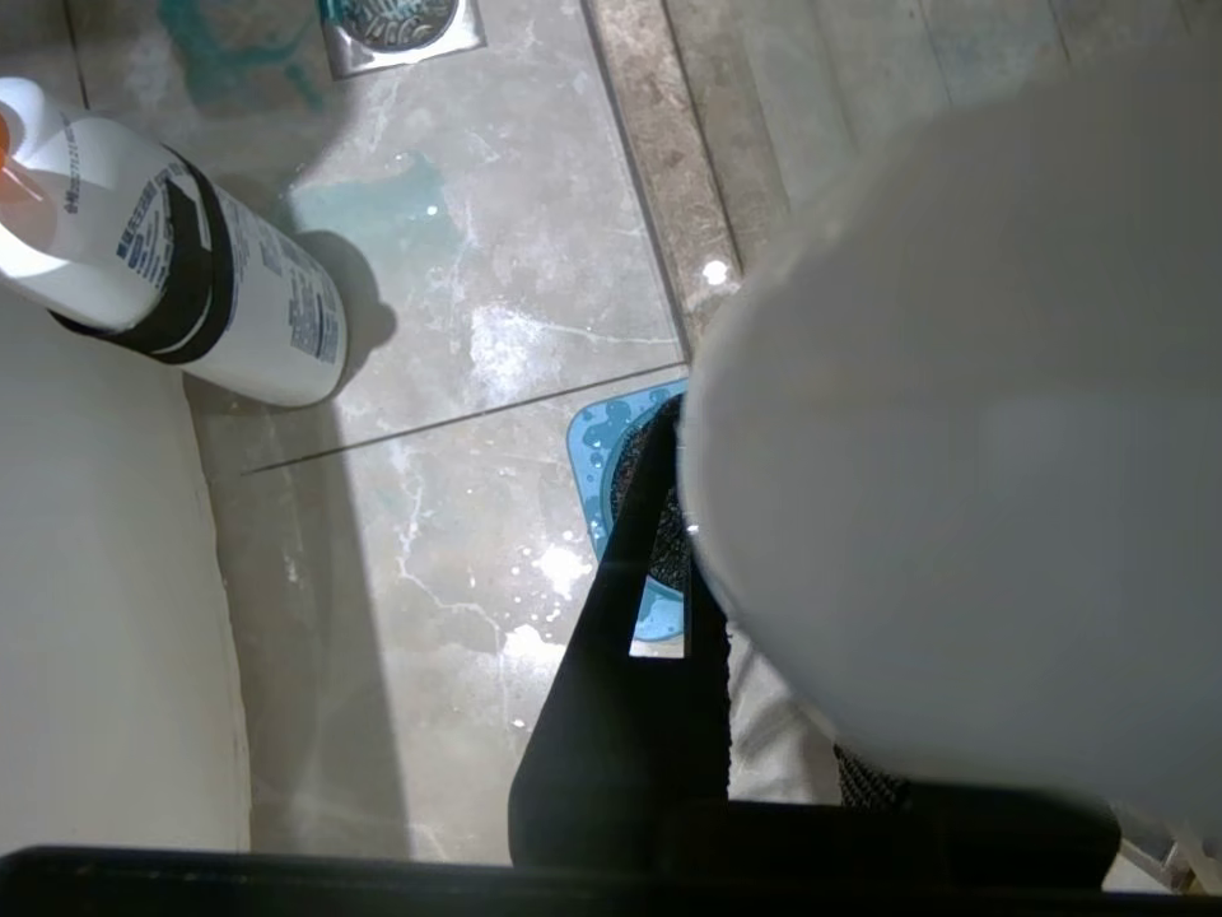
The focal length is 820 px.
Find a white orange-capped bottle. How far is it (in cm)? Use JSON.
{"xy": [180, 266], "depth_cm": 33.8}
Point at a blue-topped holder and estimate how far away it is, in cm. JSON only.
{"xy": [592, 447], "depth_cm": 33.3}
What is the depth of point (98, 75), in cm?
52.5
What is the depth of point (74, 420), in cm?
40.1
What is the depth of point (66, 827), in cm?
33.9
